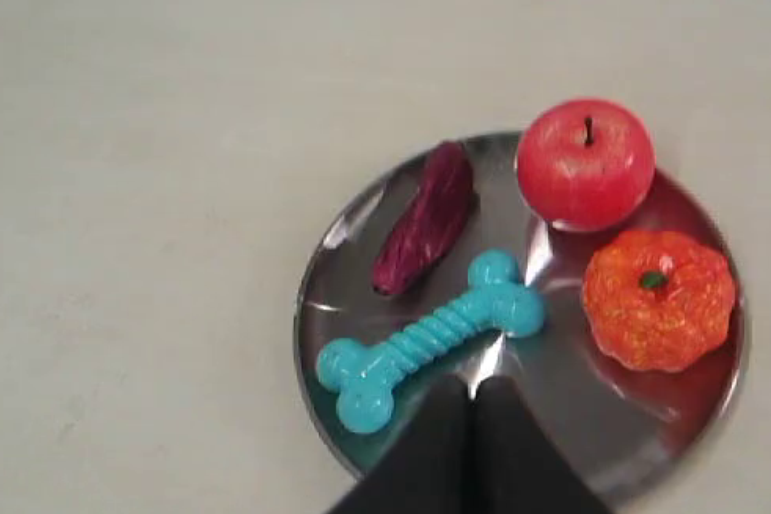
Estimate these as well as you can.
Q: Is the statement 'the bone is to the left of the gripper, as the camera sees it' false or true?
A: true
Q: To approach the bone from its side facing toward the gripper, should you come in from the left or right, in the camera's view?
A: right
